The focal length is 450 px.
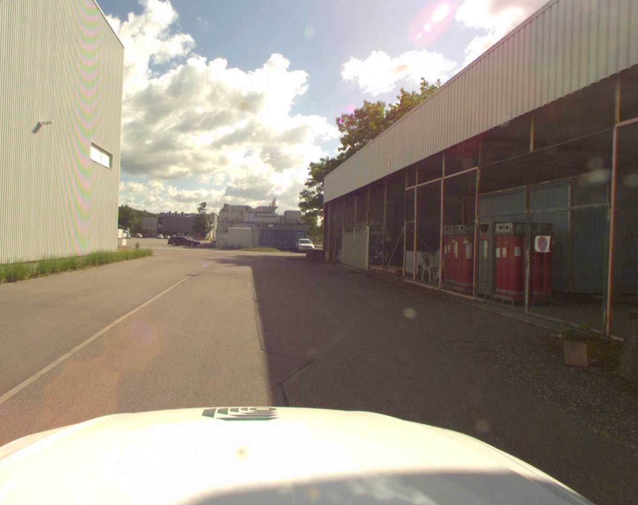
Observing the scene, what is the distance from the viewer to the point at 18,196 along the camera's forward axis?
1588cm

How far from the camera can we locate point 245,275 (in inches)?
728

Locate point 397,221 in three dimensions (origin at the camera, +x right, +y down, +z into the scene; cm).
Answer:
(498, -212, 3264)

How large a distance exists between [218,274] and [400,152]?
28.7 ft

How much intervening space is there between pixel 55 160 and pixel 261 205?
46.8 metres

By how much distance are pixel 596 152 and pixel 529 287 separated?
12.4 m

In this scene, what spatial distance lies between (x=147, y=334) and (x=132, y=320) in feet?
4.44

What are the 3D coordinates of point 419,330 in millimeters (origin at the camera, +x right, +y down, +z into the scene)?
(1555, 1250, 8055)

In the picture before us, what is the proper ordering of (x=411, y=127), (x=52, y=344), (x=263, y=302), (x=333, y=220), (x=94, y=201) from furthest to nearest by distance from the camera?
1. (x=333, y=220)
2. (x=94, y=201)
3. (x=411, y=127)
4. (x=263, y=302)
5. (x=52, y=344)

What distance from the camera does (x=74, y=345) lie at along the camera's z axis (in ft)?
19.5

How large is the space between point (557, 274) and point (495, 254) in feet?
4.61

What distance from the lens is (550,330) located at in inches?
325

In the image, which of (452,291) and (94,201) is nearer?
(452,291)

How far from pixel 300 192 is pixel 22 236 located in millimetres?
28010

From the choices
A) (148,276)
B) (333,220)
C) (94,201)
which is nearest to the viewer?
(148,276)

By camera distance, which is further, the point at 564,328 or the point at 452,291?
the point at 452,291

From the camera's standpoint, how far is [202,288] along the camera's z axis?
13.5 meters

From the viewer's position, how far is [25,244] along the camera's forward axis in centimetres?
1657

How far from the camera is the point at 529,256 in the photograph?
977cm

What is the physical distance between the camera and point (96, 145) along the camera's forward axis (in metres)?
24.7

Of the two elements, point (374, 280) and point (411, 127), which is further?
point (374, 280)

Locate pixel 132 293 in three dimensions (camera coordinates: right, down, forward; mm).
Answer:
(-5131, 1109, 11731)

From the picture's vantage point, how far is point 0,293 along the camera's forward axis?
31.9ft
